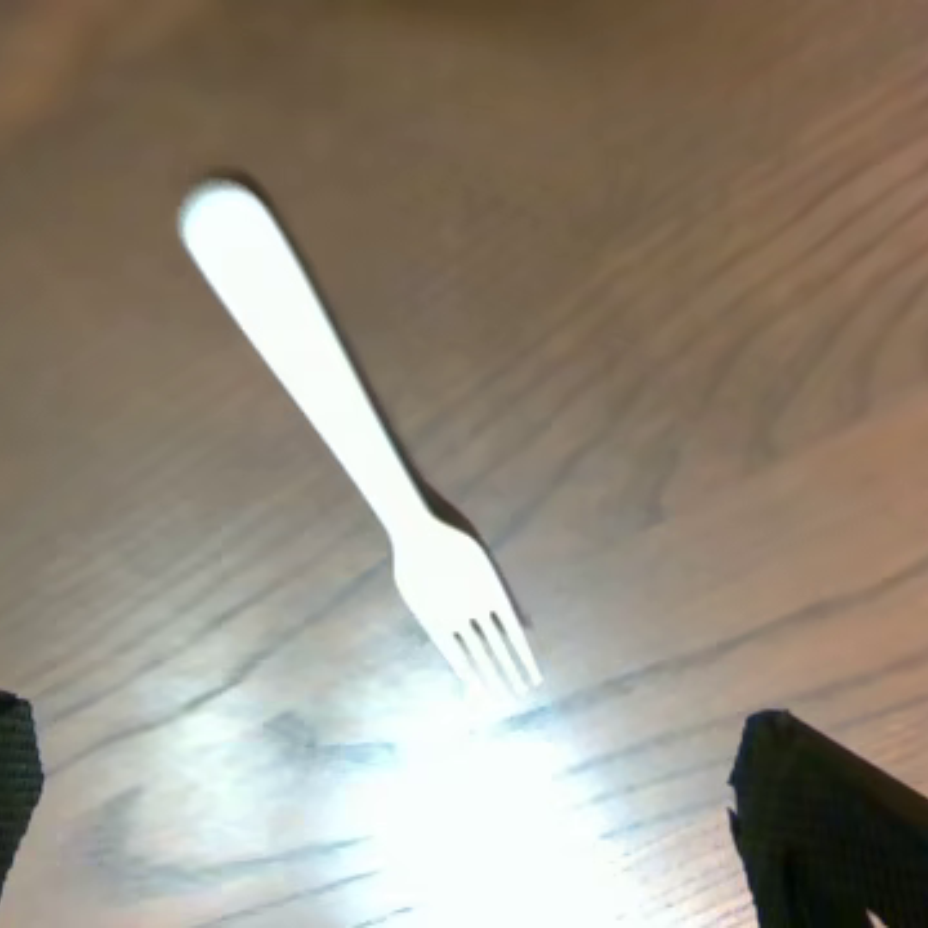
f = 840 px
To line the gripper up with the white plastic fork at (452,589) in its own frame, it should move 20 millimeters to the right and 59 millimeters down.
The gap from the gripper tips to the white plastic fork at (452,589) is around 141 millimeters.
